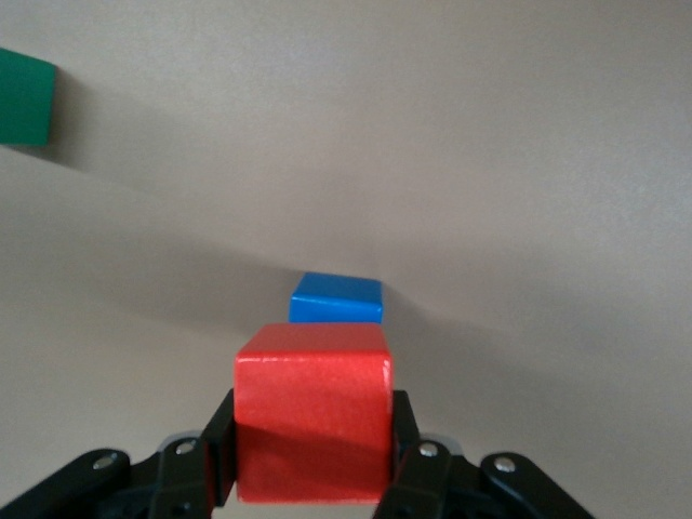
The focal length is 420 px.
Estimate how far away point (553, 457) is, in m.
0.284
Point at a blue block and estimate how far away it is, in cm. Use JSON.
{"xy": [325, 297], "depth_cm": 22.4}
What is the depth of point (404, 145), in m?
0.244
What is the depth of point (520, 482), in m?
0.100
